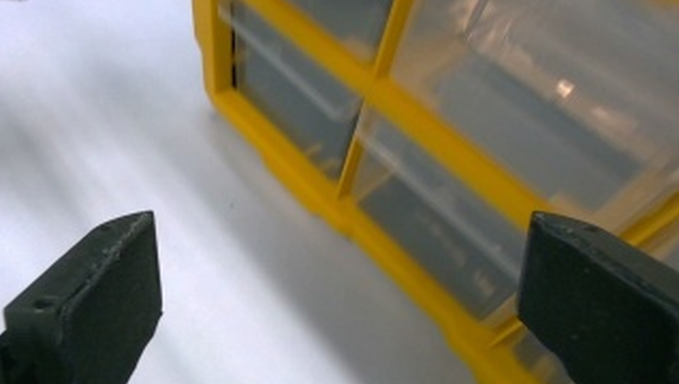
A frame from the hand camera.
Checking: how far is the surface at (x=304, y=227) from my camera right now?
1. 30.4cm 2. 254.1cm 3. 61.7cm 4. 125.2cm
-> 1
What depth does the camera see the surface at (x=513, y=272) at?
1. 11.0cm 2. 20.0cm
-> 2
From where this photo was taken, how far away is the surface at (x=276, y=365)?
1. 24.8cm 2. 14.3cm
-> 1
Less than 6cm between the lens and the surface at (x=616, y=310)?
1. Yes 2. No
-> 2
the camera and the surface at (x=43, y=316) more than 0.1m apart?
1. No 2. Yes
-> 1
